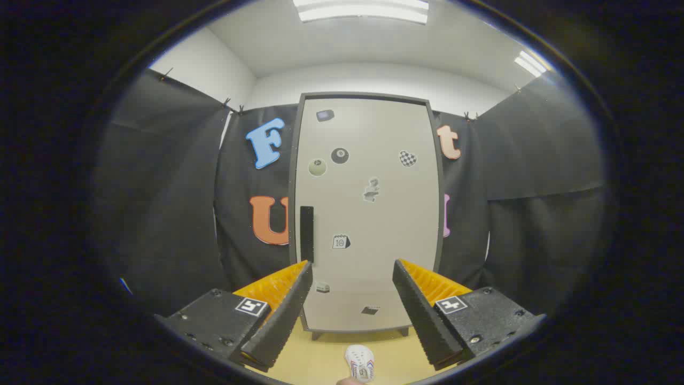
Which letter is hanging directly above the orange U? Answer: A blue letter F is hanging above the orange U.
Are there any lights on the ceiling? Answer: Yes, there are bright lights on the ceiling.
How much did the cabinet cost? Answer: I can't tell what the cabinet cost from this photo.
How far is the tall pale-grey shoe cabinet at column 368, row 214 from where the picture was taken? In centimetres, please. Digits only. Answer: 38.6
